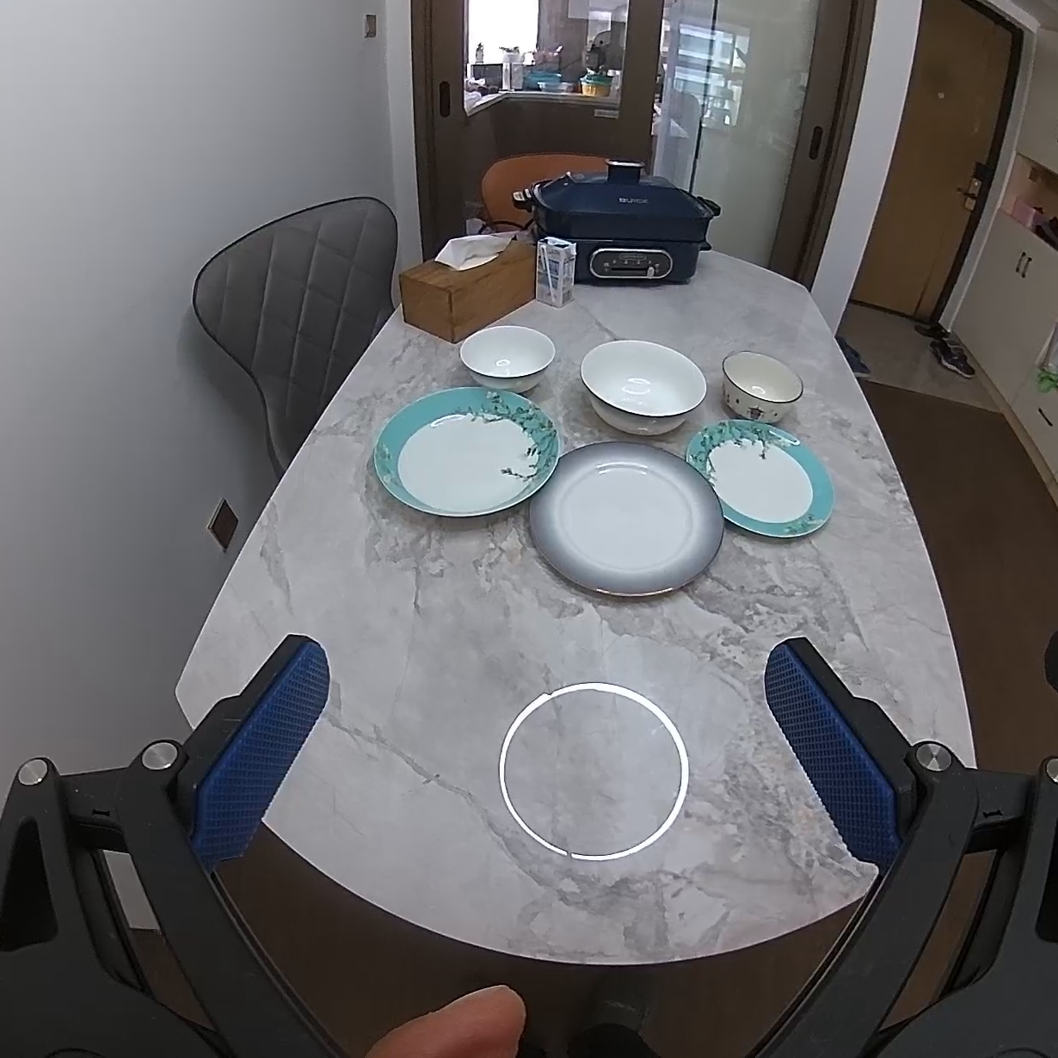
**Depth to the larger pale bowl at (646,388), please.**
73 cm

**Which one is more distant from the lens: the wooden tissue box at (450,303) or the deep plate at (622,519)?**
The wooden tissue box

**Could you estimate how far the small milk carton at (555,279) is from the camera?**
83 cm

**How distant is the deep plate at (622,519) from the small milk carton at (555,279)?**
47 cm

